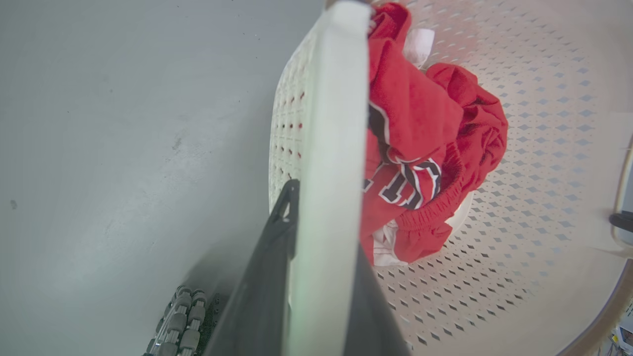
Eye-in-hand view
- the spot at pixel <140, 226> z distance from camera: 358 mm
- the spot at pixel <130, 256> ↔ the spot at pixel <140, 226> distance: 53 mm
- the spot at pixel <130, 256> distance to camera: 361 mm
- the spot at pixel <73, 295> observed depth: 347 mm
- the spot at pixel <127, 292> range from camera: 362 mm
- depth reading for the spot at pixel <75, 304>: 349 mm
